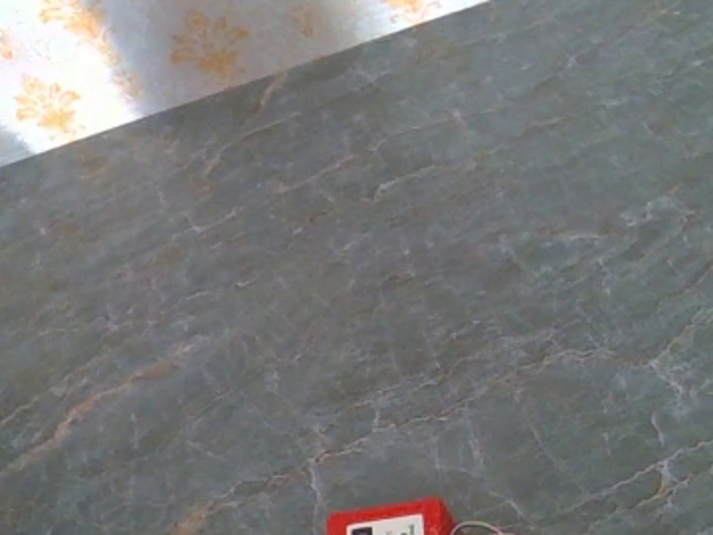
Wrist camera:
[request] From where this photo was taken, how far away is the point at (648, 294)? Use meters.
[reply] 0.335 m
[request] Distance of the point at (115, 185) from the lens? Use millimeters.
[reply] 545 mm
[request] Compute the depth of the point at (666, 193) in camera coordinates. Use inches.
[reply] 14.5 in
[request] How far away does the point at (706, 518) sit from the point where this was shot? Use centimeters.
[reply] 26.8 cm
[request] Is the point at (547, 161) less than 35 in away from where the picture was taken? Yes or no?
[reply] yes
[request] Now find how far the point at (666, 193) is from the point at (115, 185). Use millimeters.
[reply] 359 mm
